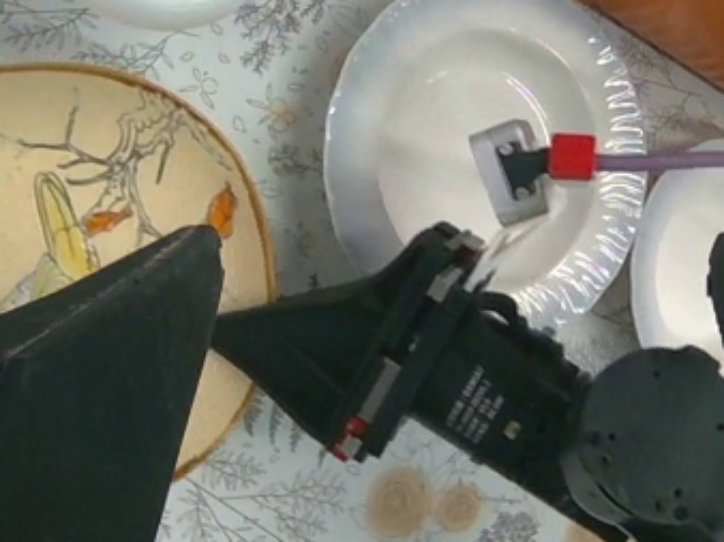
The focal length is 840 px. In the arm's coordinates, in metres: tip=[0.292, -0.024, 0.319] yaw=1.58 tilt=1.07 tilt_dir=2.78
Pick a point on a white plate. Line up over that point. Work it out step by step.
White plate: pixel (476, 52)
Spot straight below the gripper: (127, 223)
Error right in the image ≈ 0.179 m
Error up in the image ≈ 0.096 m
Image right, in the arm's axes = (cos(yaw), sin(yaw)) = (cos(1.58), sin(1.58)) = (-0.009, 1.000)
Image up, in the arm's axes = (-sin(yaw), cos(yaw)) = (-1.000, -0.009)
Move = error right × image right + error up × image up = 0.179 × (-0.009, 1.000) + 0.096 × (-1.000, -0.009) = (-0.098, 0.178) m
Target = tip + move = (0.292, -0.024) + (-0.098, 0.178) = (0.194, 0.154) m
Length of the move = √((-0.098)² + 0.178²) = 0.203 m
Lined up before the move (within 0.02 m)? 0.203 ≥ 0.02, so no
